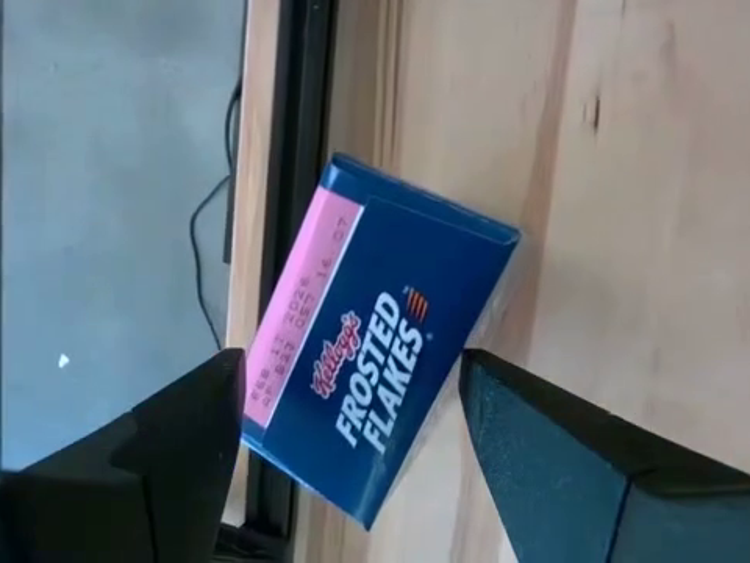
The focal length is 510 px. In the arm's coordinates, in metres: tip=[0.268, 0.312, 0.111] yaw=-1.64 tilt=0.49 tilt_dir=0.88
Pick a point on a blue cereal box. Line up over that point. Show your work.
Blue cereal box: pixel (399, 257)
Going straight down, the gripper lands at: (364, 371)
Offset right in the picture ≈ 0.007 m
Offset up in the picture ≈ 0.025 m
Picture right, in the arm's axes = (cos(yaw), sin(yaw)) = (cos(-1.64), sin(-1.64)) = (-0.069, -0.998)
Picture up, in the arm's axes = (-sin(yaw), cos(yaw)) = (0.998, -0.069)
Move = offset right × picture right + offset up × picture up = 0.007 × (-0.069, -0.998) + 0.025 × (0.998, -0.069) = (0.024, -0.009) m
Goal = tip + move = (0.268, 0.312) + (0.024, -0.009) = (0.292, 0.303) m
Length of the move = √(0.024² + (-0.009)²) = 0.026 m
Already lined up (within 0.02 m)? 0.026 ≥ 0.02, so no
